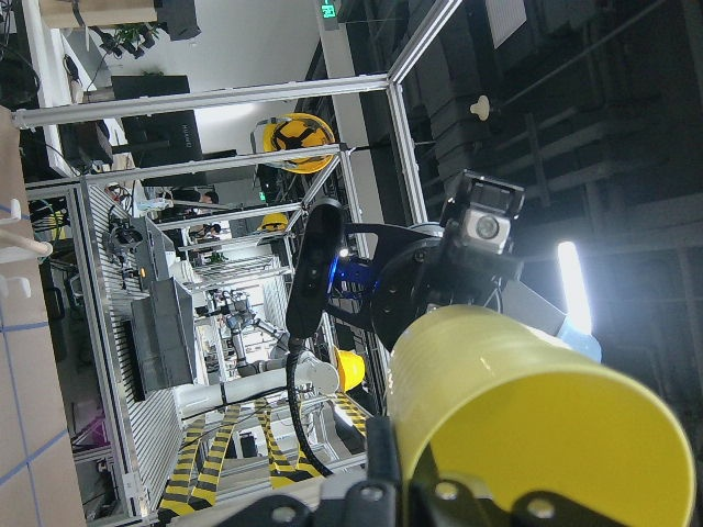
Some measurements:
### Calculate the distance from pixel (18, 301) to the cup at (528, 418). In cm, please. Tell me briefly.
The direct distance between pixel (18, 301) and the cup at (528, 418) works out to 102.4 centimetres.

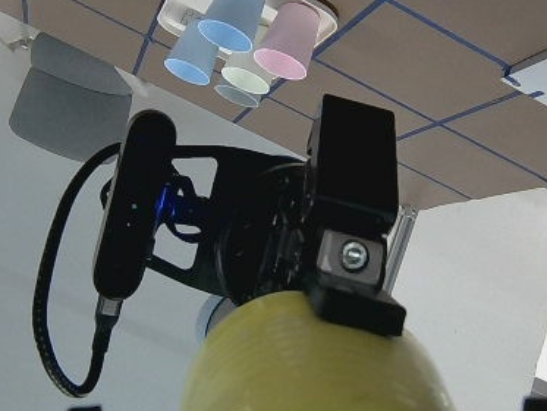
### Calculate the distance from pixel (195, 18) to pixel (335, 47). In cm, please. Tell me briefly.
The direct distance between pixel (195, 18) and pixel (335, 47) works out to 22.6 centimetres.

